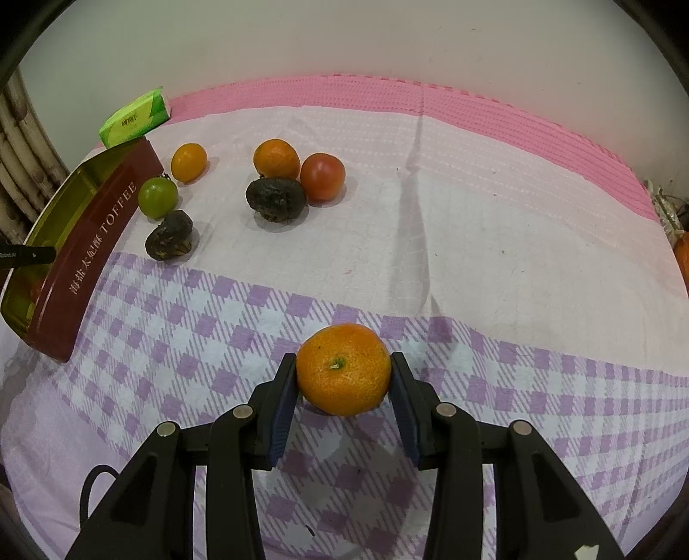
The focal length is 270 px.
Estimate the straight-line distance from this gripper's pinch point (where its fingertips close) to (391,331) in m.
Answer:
0.03

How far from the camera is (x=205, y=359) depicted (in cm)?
12.8

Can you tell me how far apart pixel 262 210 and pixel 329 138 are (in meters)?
0.12

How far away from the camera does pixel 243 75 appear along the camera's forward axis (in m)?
0.34

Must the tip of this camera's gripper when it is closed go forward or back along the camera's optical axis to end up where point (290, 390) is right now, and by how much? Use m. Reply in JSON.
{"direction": "back", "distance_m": 0.035}

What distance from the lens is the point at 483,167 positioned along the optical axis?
0.20m

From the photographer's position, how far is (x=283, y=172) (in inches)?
6.67

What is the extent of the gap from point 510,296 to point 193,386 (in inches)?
7.47

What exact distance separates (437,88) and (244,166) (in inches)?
12.39

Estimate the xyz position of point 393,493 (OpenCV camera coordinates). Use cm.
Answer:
(2.3, 9.2, 9.5)

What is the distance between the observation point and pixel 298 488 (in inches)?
3.83

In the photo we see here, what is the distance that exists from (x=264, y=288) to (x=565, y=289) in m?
0.20

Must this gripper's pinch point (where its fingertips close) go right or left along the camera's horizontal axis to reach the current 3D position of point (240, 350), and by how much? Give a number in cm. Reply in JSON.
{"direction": "left", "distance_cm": 5.4}

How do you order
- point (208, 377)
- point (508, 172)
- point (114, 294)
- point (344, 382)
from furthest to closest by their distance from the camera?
1. point (508, 172)
2. point (114, 294)
3. point (208, 377)
4. point (344, 382)

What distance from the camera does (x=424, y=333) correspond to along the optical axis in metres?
0.12

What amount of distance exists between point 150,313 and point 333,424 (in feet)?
0.44

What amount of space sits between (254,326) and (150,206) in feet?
0.47

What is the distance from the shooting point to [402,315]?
13.5 centimetres

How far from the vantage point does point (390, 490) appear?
96 mm

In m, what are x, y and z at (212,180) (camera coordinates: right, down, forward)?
(-0.116, -0.099, 0.202)

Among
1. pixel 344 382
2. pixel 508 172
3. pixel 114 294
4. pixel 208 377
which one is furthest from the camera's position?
pixel 508 172

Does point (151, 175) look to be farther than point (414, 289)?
Yes

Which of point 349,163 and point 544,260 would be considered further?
point 349,163

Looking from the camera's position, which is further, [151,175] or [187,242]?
[151,175]

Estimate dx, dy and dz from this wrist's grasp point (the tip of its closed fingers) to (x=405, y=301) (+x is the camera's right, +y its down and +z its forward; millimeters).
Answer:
(32, -32, 10)

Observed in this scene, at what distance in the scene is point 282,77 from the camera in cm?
34.0

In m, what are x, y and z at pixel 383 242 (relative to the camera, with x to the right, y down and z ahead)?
(0.025, -0.031, 0.160)
